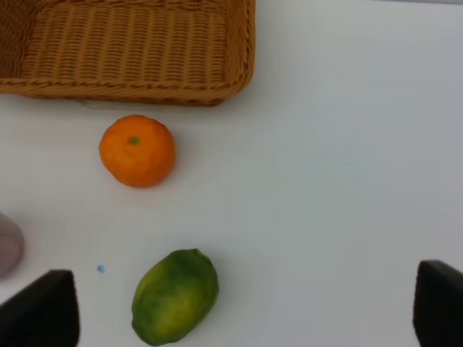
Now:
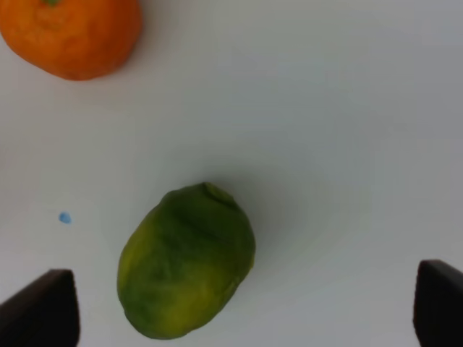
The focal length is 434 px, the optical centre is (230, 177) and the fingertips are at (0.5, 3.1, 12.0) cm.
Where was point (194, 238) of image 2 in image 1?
[186, 273]
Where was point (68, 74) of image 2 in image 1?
[132, 180]
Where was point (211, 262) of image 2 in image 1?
[193, 287]
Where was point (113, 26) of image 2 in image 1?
[163, 158]
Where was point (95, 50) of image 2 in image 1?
[150, 168]
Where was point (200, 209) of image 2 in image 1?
[191, 259]
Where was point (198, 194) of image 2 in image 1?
[191, 253]
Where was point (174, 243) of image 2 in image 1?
[174, 274]
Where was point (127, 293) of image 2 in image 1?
[139, 303]
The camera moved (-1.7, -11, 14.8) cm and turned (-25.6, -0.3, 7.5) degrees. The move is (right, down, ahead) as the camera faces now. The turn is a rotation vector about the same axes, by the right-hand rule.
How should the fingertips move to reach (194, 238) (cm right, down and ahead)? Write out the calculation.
Match in image 1: (186, 273)
Lens distortion: small
Corrected for the turn = (186, 273) rotated by (25.6, 0.3, -7.5) degrees = (188, 81)
Parallax in y = 81 − 238 = -157 px
Pixels from centre = 81 − 177 = -96 px
Depth = (focal length × move down − pixels from centre × move ahead) / parallax = (434 × (-11) − (-96) × 14.8) / (-157) = (-4774 − (-1420.8)) / (-157) = -3353.2 / (-157) = 21.4 cm
Right of the camera = (x − centre x) × depth / focal length = (194 − 230) × 21.4 / 434 = -1.8 cm
Down from the camera = (y − centre y) × depth / focal length = (238 − 177) × 21.4 / 434 = 3.0 cm
Offset = (right, down, depth) − fingertips = (-1.8, 3.0, 21.4) − (0.5, 3.1, 12.0) = (-2.3, -0.1, 9.4) cm
Between the fingers? no
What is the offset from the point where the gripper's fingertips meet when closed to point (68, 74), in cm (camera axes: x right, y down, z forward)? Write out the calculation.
Match in image 1: (132, 180)
Lens distortion: small
Corrected for the turn = (132, 180) rotated by (25.6, 0.3, -7.5) degrees = (113, -12)
Parallax in y = -12 − 74 = -86 px
Pixels from centre = -12 − 177 = -189 px
Depth = (focal length × move down − pixels from centre × move ahead) / parallax = (434 × (-11) − (-189) × 14.8) / (-86) = (-4774 − (-2797.2)) / (-86) = -1976.8 / (-86) = 23.0 cm
Right of the camera ≈ -8.4 cm
Down from the camera ≈ -5.4 cm
Offset = (right, down, depth) − fingertips = (-8.4, -5.4, 23.0) − (0.5, 3.1, 12.0) = (-8.9, -8.5, 11.0) cm
Between the fingers? no
